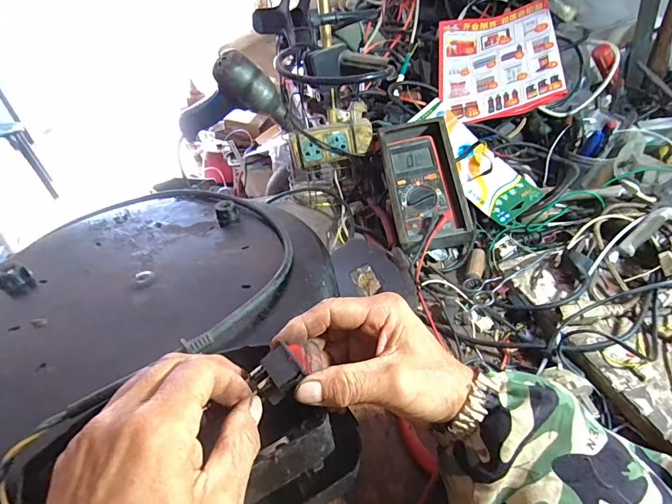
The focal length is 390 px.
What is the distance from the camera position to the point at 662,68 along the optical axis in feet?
2.25

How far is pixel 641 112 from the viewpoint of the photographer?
2.393 feet

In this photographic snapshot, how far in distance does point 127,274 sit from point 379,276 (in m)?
0.28

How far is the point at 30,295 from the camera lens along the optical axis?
0.39m

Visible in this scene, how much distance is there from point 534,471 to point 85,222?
1.625 ft

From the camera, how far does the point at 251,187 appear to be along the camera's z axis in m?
2.17

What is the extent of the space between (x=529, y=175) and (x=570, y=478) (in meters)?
0.55

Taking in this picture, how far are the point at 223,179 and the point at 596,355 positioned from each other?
7.470ft

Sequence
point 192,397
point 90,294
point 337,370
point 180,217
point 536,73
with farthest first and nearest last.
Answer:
point 536,73
point 180,217
point 90,294
point 337,370
point 192,397

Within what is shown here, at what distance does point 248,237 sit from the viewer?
1.405 ft

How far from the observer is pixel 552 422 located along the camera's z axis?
0.25m

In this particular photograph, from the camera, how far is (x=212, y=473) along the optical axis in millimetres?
200

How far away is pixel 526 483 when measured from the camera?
24.6cm

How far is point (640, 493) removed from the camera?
234mm

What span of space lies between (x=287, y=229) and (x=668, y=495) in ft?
1.24

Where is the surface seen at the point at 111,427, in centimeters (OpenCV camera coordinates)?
(-10.0, 7.9, 18.8)

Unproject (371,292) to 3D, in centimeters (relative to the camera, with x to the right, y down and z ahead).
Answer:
(4.6, 5.1, 48.5)

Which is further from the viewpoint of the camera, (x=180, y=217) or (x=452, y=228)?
(x=452, y=228)

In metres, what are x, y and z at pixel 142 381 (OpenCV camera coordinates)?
(-0.101, 0.069, 0.219)

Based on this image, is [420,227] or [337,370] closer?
[337,370]

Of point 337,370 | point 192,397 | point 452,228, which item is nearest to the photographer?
point 192,397

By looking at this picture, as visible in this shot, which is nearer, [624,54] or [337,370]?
[337,370]

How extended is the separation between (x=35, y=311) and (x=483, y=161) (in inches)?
23.44
